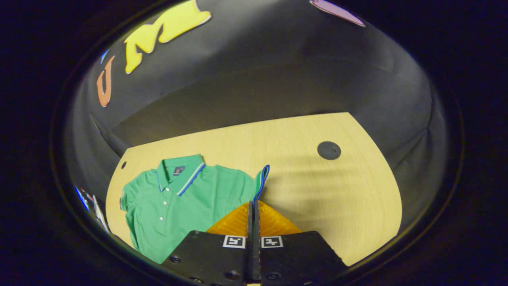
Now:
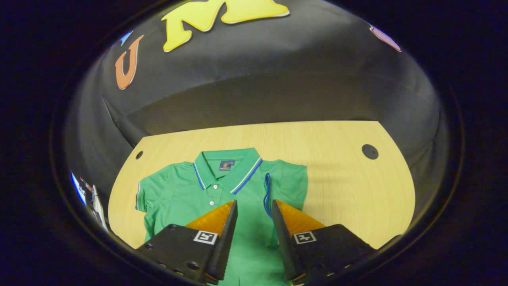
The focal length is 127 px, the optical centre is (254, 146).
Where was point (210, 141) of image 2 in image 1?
[172, 149]
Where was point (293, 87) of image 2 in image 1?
[228, 90]
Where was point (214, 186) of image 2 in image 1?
[167, 189]
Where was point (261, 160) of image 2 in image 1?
[204, 166]
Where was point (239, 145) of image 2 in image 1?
[191, 151]
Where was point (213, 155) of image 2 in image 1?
[170, 163]
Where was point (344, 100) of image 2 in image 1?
[292, 93]
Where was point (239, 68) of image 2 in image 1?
[177, 82]
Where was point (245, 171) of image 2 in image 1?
[189, 176]
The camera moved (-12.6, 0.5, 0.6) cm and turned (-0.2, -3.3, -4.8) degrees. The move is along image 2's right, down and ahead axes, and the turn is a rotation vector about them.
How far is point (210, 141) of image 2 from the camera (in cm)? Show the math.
In image 1: (172, 149)
Lens distortion: too large to triangulate
Estimated depth ≈ 37.4 cm
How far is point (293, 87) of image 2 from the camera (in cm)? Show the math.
In image 1: (228, 90)
Lens distortion: too large to triangulate
Estimated depth ≈ 26.1 cm
